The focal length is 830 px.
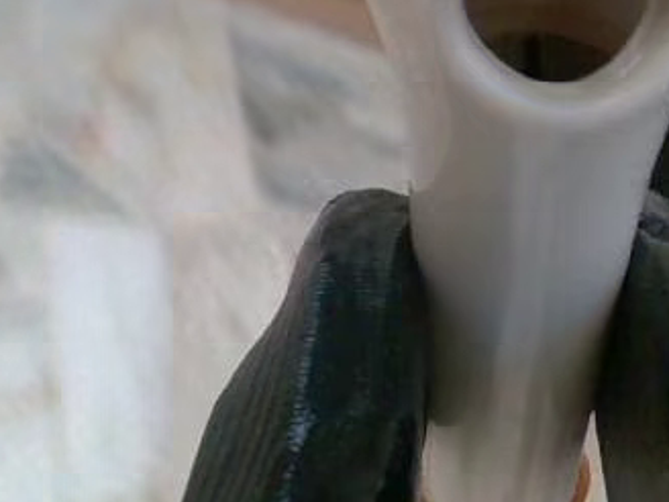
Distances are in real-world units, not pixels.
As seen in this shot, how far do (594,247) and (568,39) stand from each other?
0.02m

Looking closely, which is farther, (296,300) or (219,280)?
(219,280)

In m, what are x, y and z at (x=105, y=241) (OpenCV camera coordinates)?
(-0.273, -0.013, 1.049)

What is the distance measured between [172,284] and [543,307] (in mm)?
998

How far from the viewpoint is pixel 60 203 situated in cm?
105.7

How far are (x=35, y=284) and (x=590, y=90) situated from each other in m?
0.98

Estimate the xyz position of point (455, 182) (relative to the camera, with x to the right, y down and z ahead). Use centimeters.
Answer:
(1.0, -0.6, 6.9)

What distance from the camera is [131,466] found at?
0.90 m

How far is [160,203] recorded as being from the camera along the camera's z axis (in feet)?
3.69

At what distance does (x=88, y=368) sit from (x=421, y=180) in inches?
36.22

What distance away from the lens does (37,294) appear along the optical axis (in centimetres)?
97.2

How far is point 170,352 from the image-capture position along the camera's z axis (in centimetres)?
99.3

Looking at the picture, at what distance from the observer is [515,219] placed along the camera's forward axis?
6.7 cm

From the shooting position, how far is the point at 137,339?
98.6 centimetres

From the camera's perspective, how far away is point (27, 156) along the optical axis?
42.55 inches

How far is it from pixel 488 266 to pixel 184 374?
0.94 m

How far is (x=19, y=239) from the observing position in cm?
100.3

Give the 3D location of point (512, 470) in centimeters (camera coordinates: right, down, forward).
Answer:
(2.1, 2.5, 9.5)
